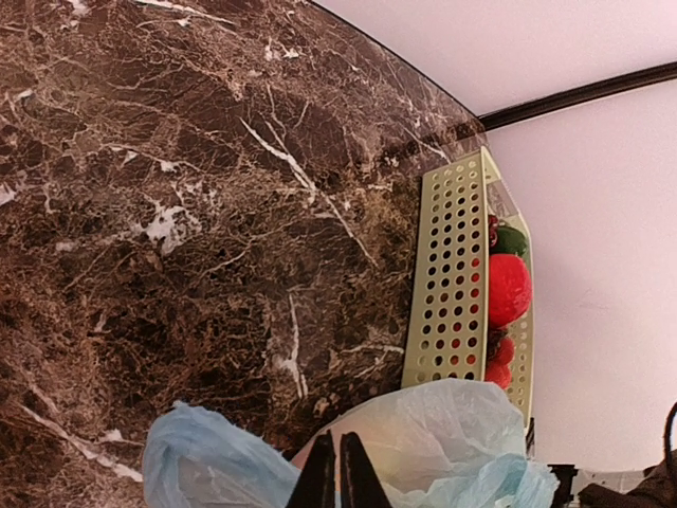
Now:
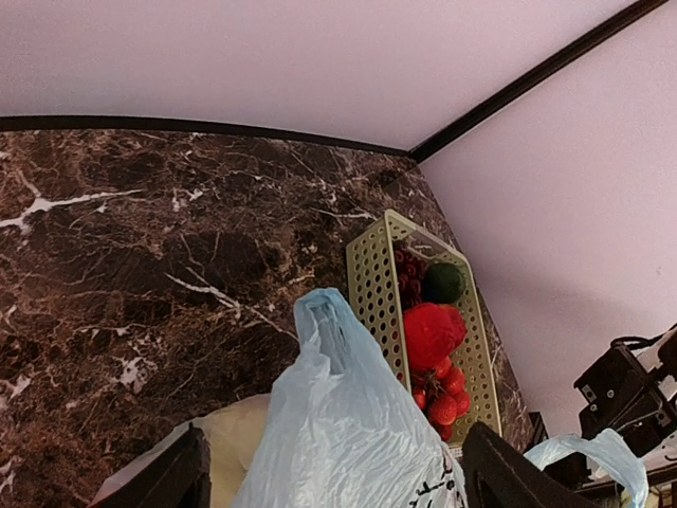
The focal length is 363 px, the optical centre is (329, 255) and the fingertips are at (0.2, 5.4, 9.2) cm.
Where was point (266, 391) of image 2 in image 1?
[323, 302]
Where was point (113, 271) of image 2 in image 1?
[177, 92]
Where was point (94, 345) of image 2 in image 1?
[124, 172]
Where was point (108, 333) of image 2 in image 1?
[148, 163]
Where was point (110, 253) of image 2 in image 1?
[179, 71]
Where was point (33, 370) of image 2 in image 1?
[24, 182]
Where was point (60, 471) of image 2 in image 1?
[19, 344]
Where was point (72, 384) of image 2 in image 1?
[75, 217]
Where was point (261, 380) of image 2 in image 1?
[320, 287]
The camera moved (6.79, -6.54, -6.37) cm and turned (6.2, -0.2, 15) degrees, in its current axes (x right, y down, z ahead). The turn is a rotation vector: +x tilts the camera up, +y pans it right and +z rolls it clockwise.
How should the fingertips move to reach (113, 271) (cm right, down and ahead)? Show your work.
Same point in image 1: (177, 92)
Lens distortion: too large to triangulate
Depth ≈ 26.8 cm
Right of the camera ≈ -18.1 cm
Down from the camera ≈ 1.4 cm
Offset = (right, down, depth) − fingertips = (-18.1, 1.4, 26.8) − (0.2, 5.4, 9.2) = (-18.3, -4.0, 17.6) cm
Between the fingers? no
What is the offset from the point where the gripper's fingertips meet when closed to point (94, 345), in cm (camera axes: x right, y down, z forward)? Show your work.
Same point in image 1: (124, 172)
Lens distortion: too large to triangulate
Depth ≈ 23.3 cm
Right of the camera ≈ -18.0 cm
Down from the camera ≈ 6.9 cm
Offset = (right, down, depth) − fingertips = (-18.0, 6.9, 23.3) − (0.2, 5.4, 9.2) = (-18.2, 1.5, 14.1) cm
Between the fingers? no
